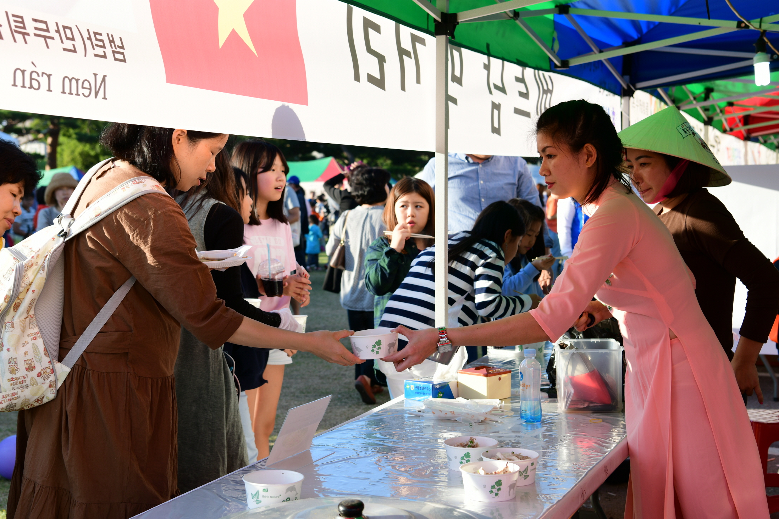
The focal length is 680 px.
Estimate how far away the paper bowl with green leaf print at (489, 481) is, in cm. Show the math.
Edge pixels: (460, 471), (519, 471)
Actual size ≈ 13.0 cm
Apparent size = 519 − 460 = 59 px
Distance from the camera = focal length × actual size / apparent size = 680 × 13.0 / 59 = 149.8 cm
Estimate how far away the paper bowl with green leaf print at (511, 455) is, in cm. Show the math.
Edge pixels: (481, 456), (539, 456)
Actual size ≈ 13.7 cm
Apparent size = 539 − 481 = 58 px
Distance from the camera = focal length × actual size / apparent size = 680 × 13.7 / 58 = 160.6 cm
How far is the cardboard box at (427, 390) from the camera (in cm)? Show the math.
Edge pixels: (404, 390), (457, 387)
Actual size ≈ 21.2 cm
Apparent size = √((457 − 404)² + (390 − 387)²) = 53 px
Distance from the camera = focal length × actual size / apparent size = 680 × 21.2 / 53 = 272.0 cm
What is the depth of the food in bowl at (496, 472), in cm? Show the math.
Edge pixels: (476, 472), (509, 468)
Actual size ≈ 7.5 cm
Apparent size = √((509 − 476)² + (472 − 468)²) = 33 px
Distance from the camera = focal length × actual size / apparent size = 680 × 7.5 / 33 = 154.5 cm
